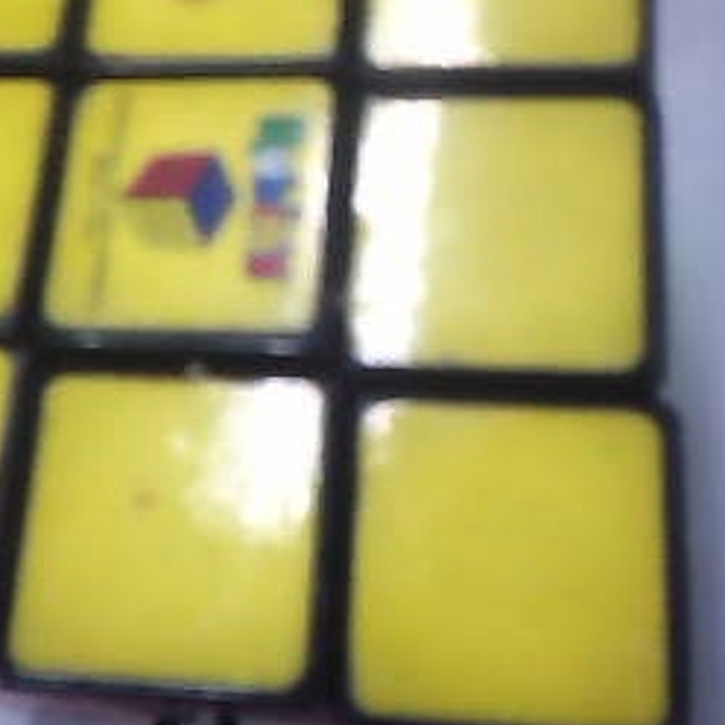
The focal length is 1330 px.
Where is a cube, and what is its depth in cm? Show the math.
Pixel: (513, 524)
Endpoints: (350, 563), (669, 575)
Span in pixels = √((669 − 350)² + (575 − 563)²) = 319 px
Physical span ≈ 1.7 cm
Distance from the camera = focal length × physical span ÷ span in pixels = 1330 × 1.7 ÷ 319 = 7.1 cm
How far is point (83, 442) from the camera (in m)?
0.08
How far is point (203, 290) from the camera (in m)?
0.08
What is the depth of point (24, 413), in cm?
8.1
